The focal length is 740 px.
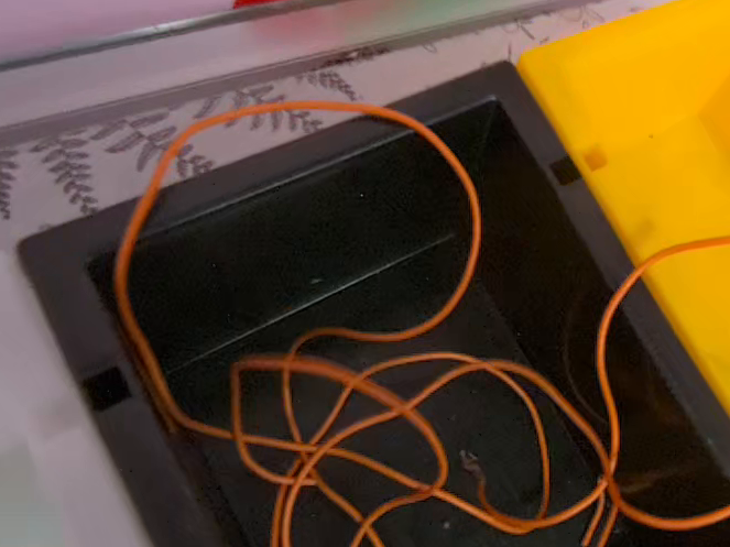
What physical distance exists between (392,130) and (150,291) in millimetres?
66

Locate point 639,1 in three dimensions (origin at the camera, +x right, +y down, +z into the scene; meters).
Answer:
(0.118, -0.112, 0.306)

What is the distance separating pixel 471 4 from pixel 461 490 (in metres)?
0.183

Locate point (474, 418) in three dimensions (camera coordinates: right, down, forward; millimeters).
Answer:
(35, 43, 235)

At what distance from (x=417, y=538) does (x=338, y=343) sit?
2.36 inches

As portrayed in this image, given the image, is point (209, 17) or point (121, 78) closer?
point (121, 78)

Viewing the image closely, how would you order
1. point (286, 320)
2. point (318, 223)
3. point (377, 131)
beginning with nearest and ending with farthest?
point (377, 131)
point (318, 223)
point (286, 320)

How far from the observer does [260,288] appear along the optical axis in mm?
221

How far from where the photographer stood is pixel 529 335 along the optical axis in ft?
0.767

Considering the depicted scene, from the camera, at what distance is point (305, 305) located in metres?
0.242

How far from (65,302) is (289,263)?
0.062 meters

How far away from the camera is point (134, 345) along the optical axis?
0.571 ft

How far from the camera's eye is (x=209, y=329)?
0.226 metres

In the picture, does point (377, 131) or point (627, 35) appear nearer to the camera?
point (377, 131)

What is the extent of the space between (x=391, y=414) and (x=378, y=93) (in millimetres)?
112

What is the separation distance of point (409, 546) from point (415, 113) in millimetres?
116

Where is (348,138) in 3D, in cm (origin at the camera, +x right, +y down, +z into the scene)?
(-0.2, -2.9, 18.3)

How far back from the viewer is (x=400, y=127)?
0.603 ft

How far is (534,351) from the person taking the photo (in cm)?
23.5

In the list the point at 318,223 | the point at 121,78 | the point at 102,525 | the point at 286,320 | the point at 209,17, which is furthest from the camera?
the point at 209,17

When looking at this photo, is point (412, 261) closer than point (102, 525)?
No

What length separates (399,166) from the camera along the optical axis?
196 millimetres

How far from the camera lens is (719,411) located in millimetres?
160
